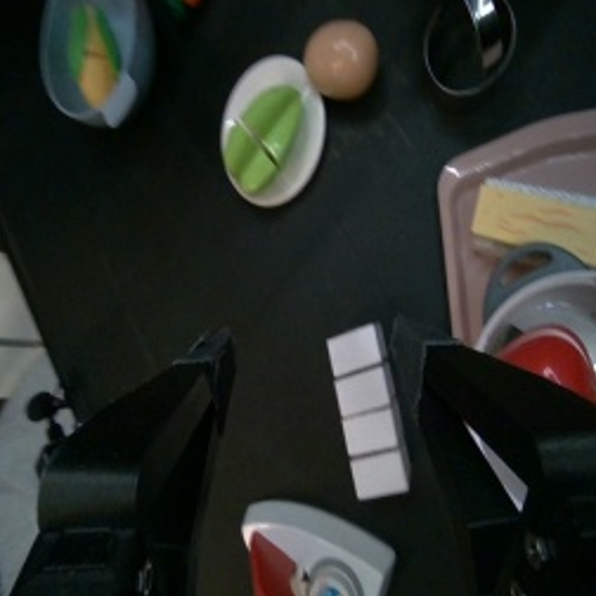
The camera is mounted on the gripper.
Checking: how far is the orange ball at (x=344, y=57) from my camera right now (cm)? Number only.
30.2
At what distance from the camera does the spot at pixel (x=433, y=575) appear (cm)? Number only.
28.2
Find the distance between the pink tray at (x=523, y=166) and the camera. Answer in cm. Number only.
27.5
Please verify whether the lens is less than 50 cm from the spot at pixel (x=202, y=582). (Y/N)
Y.
